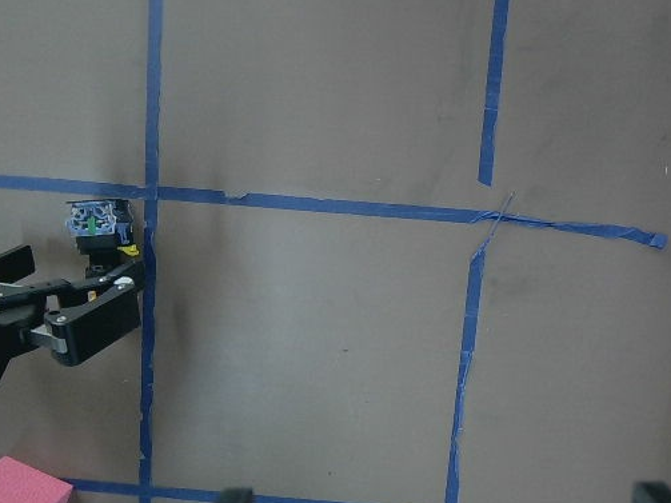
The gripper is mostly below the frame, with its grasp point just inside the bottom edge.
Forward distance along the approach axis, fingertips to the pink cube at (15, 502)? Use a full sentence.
The remaining forward travel before the fingers are even with the pink cube at (15, 502) is 0.276 m.
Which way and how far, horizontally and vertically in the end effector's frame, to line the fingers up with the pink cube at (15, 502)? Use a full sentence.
The in-plane displacement from the gripper axis to the pink cube at (15, 502) amounts to 0.292 m to the left and 0.137 m down.
